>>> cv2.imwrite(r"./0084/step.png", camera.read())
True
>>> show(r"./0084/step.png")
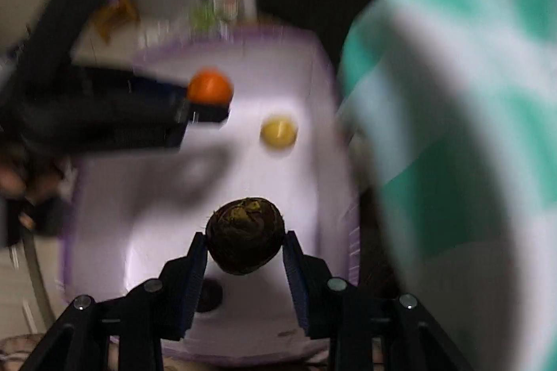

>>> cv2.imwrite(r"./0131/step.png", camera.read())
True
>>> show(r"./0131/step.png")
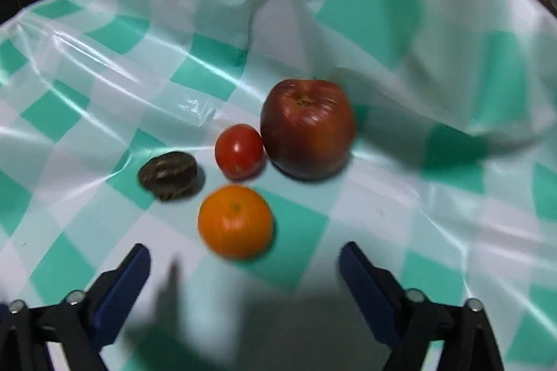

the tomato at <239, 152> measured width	3.3cm.
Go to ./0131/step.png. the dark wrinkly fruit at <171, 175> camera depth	15.0cm.
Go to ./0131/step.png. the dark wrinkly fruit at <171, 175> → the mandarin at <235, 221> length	5.6cm.
